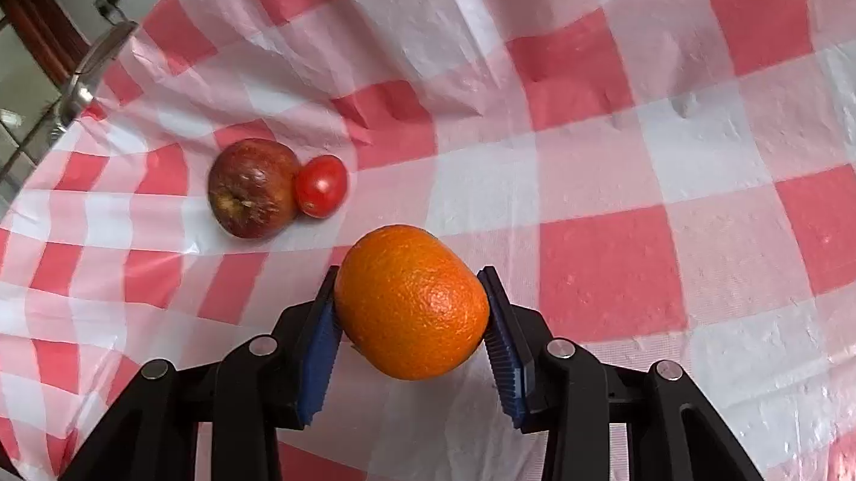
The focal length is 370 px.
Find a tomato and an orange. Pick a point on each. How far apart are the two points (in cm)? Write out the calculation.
Tomato: pixel (320, 184), depth ≈ 21.1 cm
Orange: pixel (410, 306), depth ≈ 8.5 cm
Gap across the image ≈ 6.0 cm
Depth gap = 21.1 - 8.5 = 12.6 cm
Total distance = √(gap across the image² + depth gap²) = √(6.0² + 12.6²) = 14.0 cm
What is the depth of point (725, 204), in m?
0.112
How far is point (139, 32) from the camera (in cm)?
20.1
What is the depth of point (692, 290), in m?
0.101
